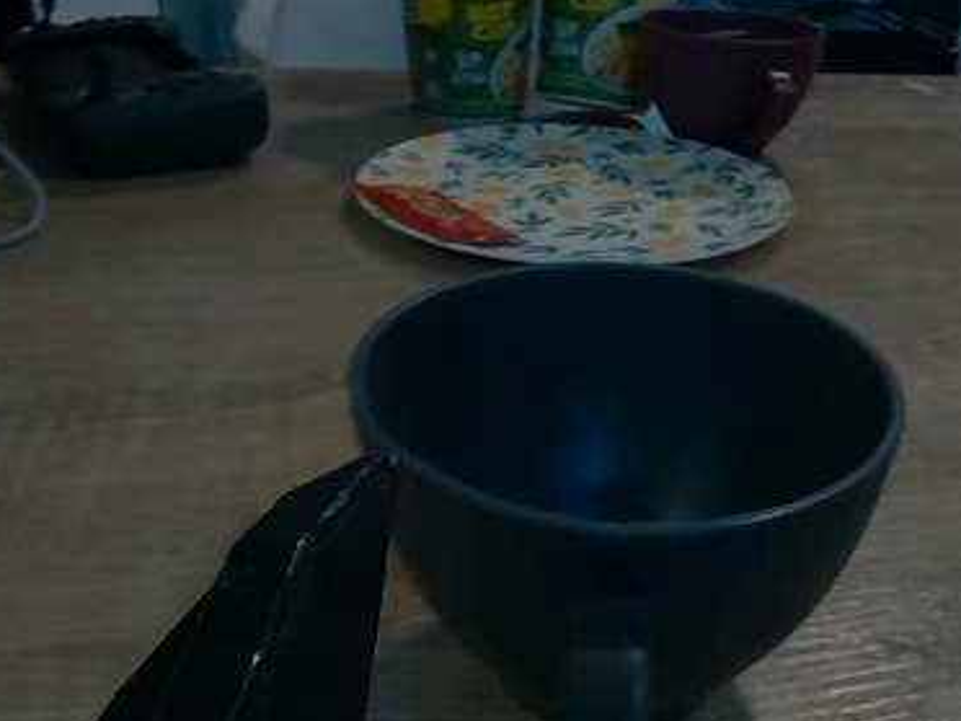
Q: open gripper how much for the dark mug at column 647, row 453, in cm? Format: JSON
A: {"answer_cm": 9.5}
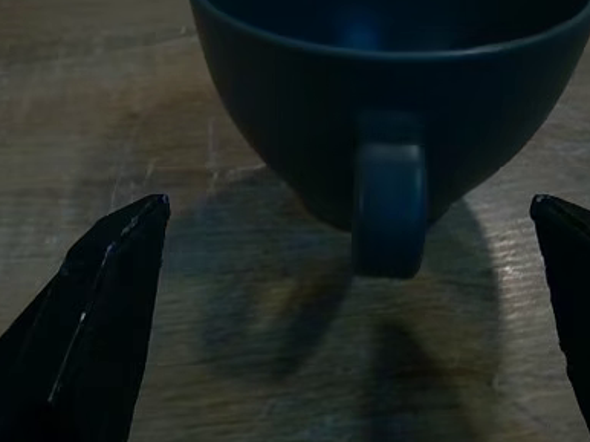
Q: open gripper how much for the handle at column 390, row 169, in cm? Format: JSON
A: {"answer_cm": 1.2}
